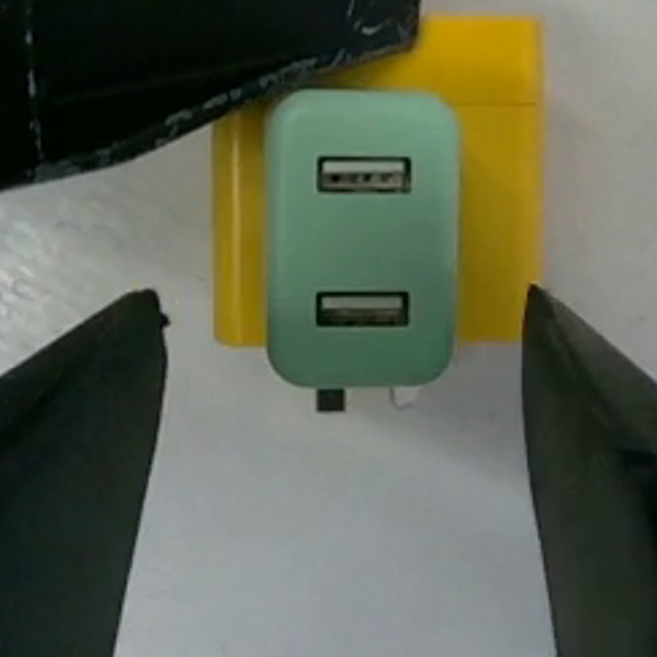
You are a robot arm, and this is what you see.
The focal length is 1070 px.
Where the yellow cube socket at (477, 60) is the reference, is the adapter at (363, 166) right or left of it in the photo? left
To get the adapter at (363, 166) onto the yellow cube socket at (477, 60), is the required image direction down or up? up
With the gripper camera view in mind, would the adapter at (363, 166) be wider than 4cm? Yes or no? no
